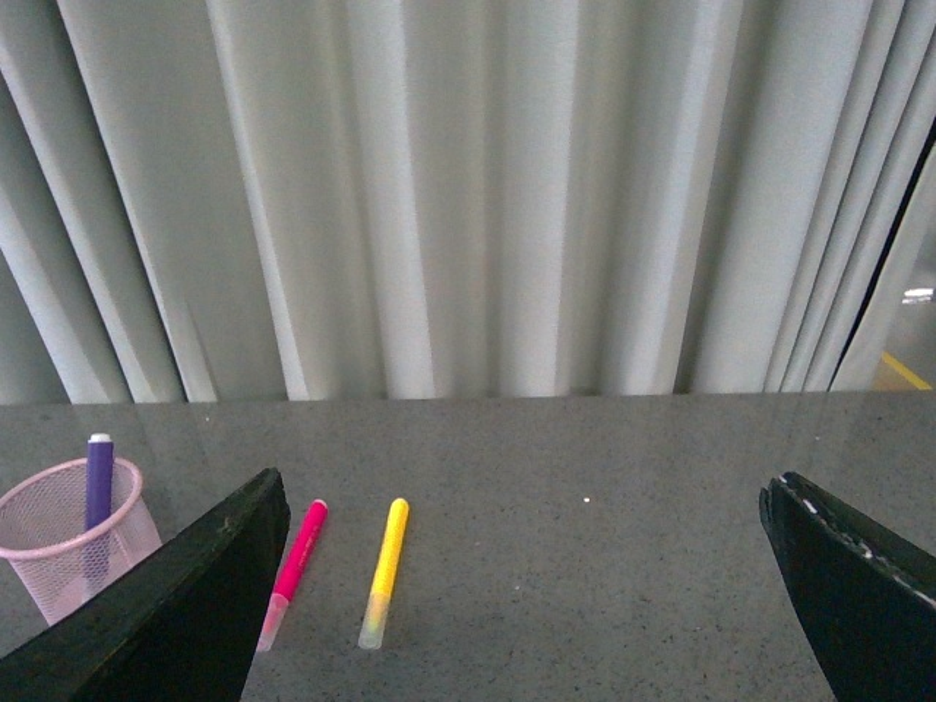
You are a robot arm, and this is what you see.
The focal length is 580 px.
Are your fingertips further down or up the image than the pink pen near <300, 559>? Up
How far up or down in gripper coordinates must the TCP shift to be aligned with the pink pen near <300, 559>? Down 11.4 inches
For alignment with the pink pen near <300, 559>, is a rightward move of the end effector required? No
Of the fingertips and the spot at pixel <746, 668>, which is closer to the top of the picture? The fingertips
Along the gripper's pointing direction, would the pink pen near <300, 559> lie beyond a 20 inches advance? No
